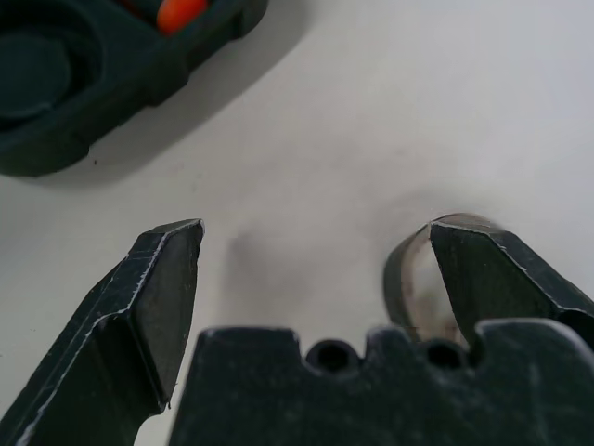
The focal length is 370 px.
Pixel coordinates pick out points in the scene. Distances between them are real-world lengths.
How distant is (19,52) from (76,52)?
17 mm

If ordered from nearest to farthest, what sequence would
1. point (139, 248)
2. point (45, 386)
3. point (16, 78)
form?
1. point (45, 386)
2. point (139, 248)
3. point (16, 78)

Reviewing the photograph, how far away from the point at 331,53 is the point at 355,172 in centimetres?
5.1

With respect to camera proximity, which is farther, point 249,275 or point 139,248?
point 249,275

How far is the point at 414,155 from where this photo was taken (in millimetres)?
134

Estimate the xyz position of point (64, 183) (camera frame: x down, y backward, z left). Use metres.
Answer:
(-0.013, -0.119, 0.075)

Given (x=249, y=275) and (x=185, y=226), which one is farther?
(x=249, y=275)

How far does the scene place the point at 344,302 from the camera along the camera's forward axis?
119 mm

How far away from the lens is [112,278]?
0.216 ft

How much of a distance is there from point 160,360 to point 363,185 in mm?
89

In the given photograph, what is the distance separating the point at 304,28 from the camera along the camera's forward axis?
0.145 meters

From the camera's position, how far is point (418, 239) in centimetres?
12.3

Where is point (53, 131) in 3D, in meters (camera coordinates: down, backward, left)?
(-0.027, -0.107, 0.071)

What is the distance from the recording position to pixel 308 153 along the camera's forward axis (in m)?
0.133

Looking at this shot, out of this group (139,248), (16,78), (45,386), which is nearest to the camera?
(45,386)

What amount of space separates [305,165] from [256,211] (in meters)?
0.024

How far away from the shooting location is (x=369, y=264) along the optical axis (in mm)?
122

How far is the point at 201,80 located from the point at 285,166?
46 mm

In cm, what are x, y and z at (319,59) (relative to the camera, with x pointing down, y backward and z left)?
(-6.4, -14.3, -1.0)

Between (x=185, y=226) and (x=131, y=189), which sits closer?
(x=185, y=226)

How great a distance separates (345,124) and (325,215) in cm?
3.6

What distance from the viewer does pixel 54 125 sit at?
0.106 meters

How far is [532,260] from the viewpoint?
69 mm
